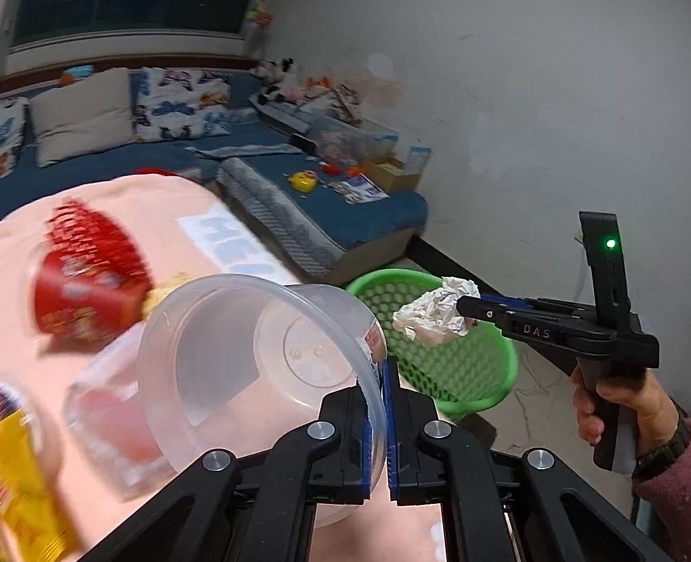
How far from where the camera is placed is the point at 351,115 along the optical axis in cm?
176.3

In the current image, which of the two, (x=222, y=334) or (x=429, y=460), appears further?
(x=222, y=334)

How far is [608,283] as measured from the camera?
175 mm

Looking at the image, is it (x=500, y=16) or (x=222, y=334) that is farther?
(x=500, y=16)

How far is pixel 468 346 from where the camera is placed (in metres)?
0.537

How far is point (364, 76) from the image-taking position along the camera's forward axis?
1704 mm

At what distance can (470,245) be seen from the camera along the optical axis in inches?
63.96

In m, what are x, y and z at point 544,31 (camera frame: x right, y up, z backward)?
(0.882, 1.155, -1.005)

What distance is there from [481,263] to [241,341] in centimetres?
164.8

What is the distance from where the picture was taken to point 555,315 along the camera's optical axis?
202 millimetres

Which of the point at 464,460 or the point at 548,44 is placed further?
the point at 548,44

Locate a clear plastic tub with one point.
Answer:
(260,363)

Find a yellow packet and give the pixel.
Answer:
(16, 488)

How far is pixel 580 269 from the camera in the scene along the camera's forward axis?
4.183 feet

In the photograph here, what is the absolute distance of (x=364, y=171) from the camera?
162.0 centimetres

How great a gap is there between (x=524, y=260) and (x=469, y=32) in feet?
3.919

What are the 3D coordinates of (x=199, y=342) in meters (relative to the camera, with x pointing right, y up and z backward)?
(-0.062, -0.026, -0.130)

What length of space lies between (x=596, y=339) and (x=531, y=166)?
143.3cm

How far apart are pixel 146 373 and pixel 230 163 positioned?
1.548 meters
